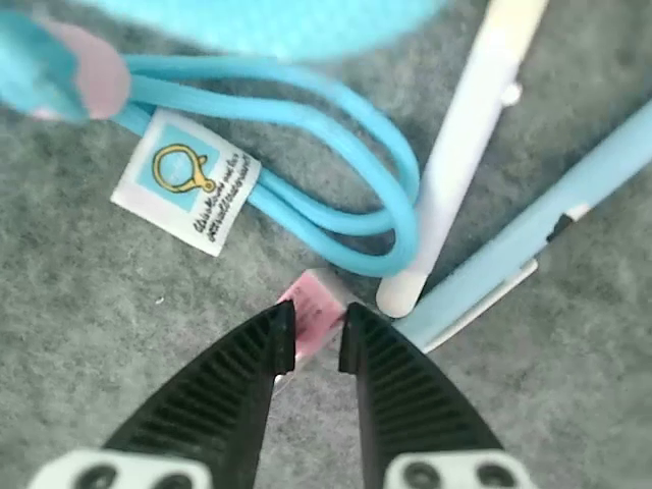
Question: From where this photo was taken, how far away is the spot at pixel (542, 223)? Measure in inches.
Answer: Looks like 4.8 inches.

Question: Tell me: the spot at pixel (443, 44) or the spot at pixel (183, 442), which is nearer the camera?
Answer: The spot at pixel (183, 442), it seems.

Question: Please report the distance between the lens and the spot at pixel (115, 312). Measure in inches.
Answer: I'd estimate 5.7 inches.

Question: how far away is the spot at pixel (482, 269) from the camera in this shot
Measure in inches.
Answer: Roughly 5.0 inches from the viewpoint.

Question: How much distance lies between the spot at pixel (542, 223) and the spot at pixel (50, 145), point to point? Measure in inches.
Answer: That's roughly 5.4 inches.

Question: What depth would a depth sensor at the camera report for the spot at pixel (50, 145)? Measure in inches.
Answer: I'd estimate 5.2 inches.

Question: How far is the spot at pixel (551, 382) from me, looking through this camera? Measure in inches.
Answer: 5.6 inches from the camera.

